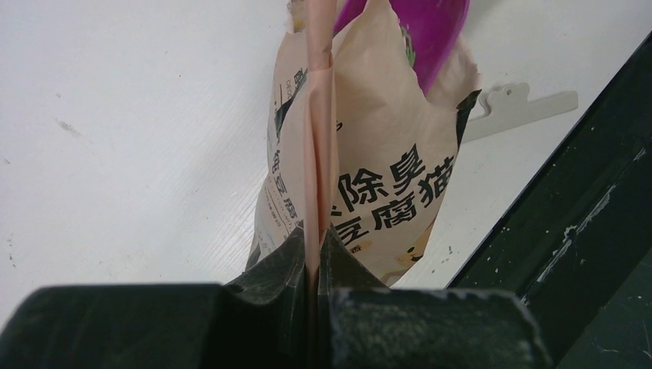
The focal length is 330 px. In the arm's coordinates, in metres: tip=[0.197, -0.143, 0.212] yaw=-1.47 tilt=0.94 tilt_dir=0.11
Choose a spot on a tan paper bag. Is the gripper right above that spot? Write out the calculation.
Tan paper bag: pixel (363, 140)
Spot straight below the gripper: (330, 213)
Error right in the image ≈ 0.019 m
Error up in the image ≈ 0.036 m
Image right, in the arm's axes = (cos(yaw), sin(yaw)) = (cos(-1.47), sin(-1.47)) = (0.101, -0.995)
Image up, in the arm's axes = (-sin(yaw), cos(yaw)) = (0.995, 0.101)
Move = error right × image right + error up × image up = 0.019 × (0.101, -0.995) + 0.036 × (0.995, 0.101) = (0.038, -0.015) m
Target = tip + move = (0.197, -0.143) + (0.038, -0.015) = (0.235, -0.158) m
Length of the move = √(0.038² + (-0.015)²) = 0.041 m
Lined up (within 0.02 m)? 0.041 ≥ 0.02, so no
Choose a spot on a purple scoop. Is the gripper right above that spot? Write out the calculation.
Purple scoop: pixel (430, 18)
Spot straight below the gripper: (330, 213)
Error right in the image ≈ 0.055 m
Error up in the image ≈ 0.103 m
Image right, in the arm's axes = (cos(yaw), sin(yaw)) = (cos(-1.47), sin(-1.47)) = (0.101, -0.995)
Image up, in the arm's axes = (-sin(yaw), cos(yaw)) = (0.995, 0.101)
Move = error right × image right + error up × image up = 0.055 × (0.101, -0.995) + 0.103 × (0.995, 0.101) = (0.108, -0.044) m
Target = tip + move = (0.197, -0.143) + (0.108, -0.044) = (0.305, -0.187) m
Length of the move = √(0.108² + (-0.044)²) = 0.117 m
Lined up (within 0.02 m)? 0.117 ≥ 0.02, so no
